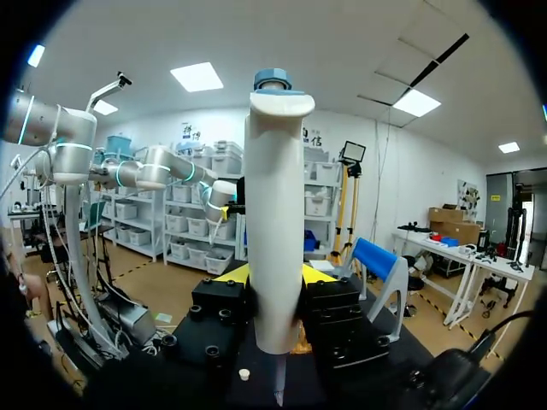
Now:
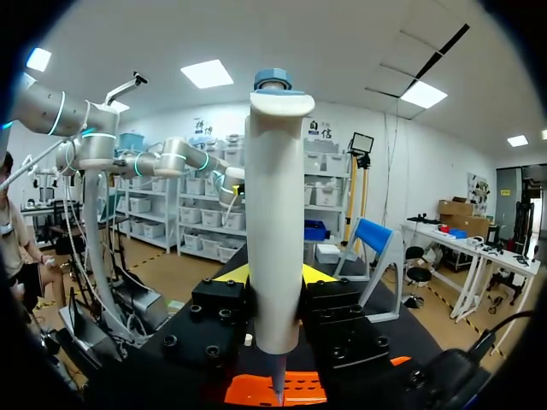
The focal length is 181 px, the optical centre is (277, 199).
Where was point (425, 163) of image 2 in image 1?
[415, 171]
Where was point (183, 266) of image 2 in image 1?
[169, 277]
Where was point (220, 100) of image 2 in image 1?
[210, 105]
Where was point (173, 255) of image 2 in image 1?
[159, 264]
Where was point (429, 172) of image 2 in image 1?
[419, 180]
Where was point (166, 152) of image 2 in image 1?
[148, 162]
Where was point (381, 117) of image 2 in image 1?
[372, 125]
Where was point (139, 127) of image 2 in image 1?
[127, 130]
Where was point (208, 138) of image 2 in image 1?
[196, 144]
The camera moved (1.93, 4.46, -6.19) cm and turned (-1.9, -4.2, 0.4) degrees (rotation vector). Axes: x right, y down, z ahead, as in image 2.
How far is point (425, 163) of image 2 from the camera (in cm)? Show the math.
In image 1: (415, 171)
Lens distortion: too large to triangulate
Depth: about 244.1 cm
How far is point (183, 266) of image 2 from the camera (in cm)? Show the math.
In image 1: (169, 277)
Lens distortion: too large to triangulate
Depth: about 207.7 cm
